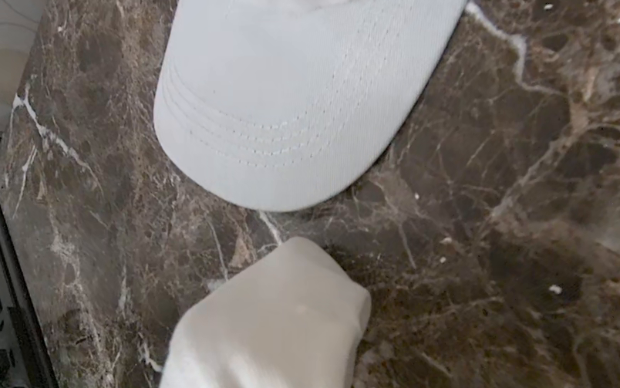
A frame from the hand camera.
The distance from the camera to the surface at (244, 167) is 234 millimetres.
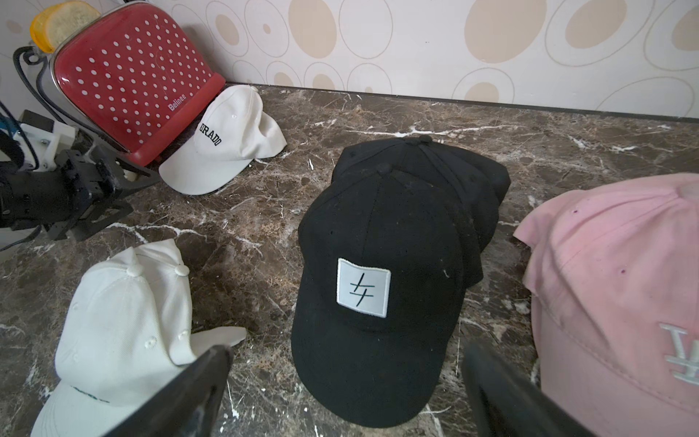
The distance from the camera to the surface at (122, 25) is 423 millimetres.
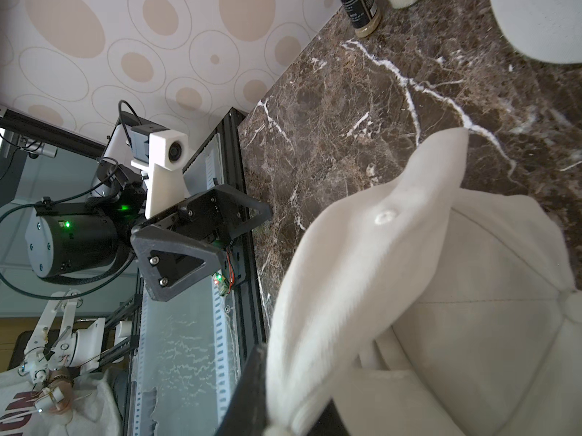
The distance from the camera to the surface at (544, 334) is 173 millimetres.
